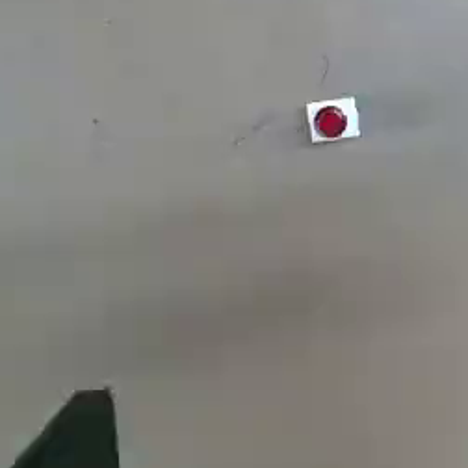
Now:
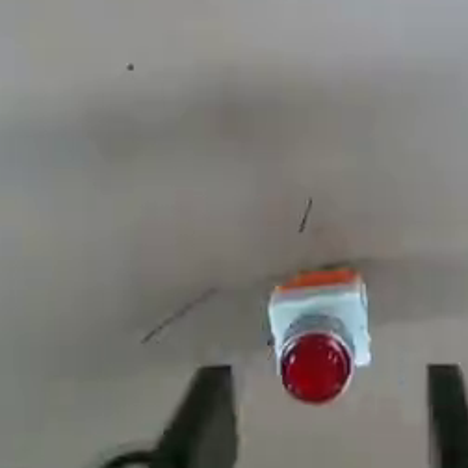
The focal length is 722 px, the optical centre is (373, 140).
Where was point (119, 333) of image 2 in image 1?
[218, 143]
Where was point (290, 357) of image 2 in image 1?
[316, 118]
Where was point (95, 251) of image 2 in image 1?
[206, 96]
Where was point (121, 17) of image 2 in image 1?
out of view
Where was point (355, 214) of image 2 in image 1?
[351, 73]
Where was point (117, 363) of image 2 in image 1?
[217, 161]
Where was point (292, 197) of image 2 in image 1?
[316, 64]
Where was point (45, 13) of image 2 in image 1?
out of view
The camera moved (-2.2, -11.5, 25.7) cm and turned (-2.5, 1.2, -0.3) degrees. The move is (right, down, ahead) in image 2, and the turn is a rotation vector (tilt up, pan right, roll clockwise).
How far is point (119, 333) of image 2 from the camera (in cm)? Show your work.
Same point in image 1: (218, 143)
Lens distortion: small
Without the rotation = (218, 143) rotated by (2.5, -1.2, 0.3) degrees = (202, 111)
Shift in y = 111 − 333 = -222 px
Pixels from centre = 111 − 140 = -29 px
Depth = (focal length × move down − pixels from centre × move ahead) ÷ shift = (722 × (-11.5) − (-29) × 25.7) ÷ (-222) = (-8303 − (-745.3)) ÷ (-222) = -7557.7 ÷ (-222) = 34.0 cm
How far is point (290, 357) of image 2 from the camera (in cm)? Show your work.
Same point in image 1: (316, 118)
Lens distortion: small
Without the rotation = (316, 118) rotated by (2.5, -1.2, 0.3) degrees = (301, 86)
Shift in y = 86 − 357 = -271 px
Pixels from centre = 86 − 140 = -54 px
Depth = (focal length × move down − pixels from centre × move ahead) ÷ shift = (722 × (-11.5) − (-54) × 25.7) ÷ (-271) = (-8303 − (-1387.8)) ÷ (-271) = -6915.2 ÷ (-271) = 25.5 cm
